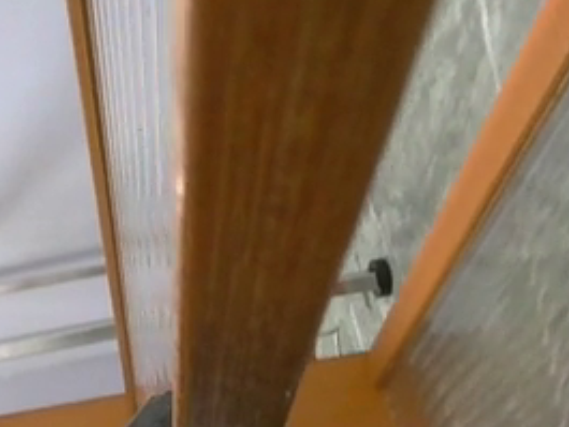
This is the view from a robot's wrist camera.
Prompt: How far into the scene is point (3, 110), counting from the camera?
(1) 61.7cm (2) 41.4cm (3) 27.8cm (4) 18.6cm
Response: 1

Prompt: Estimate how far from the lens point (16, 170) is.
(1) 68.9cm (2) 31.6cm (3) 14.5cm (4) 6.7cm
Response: 1

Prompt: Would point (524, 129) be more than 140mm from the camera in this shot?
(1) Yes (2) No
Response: 1

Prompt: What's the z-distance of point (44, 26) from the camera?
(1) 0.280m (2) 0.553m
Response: 2

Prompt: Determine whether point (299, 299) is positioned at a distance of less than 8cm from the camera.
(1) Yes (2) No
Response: 1

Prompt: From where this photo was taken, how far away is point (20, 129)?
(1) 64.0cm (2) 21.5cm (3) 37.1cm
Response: 1

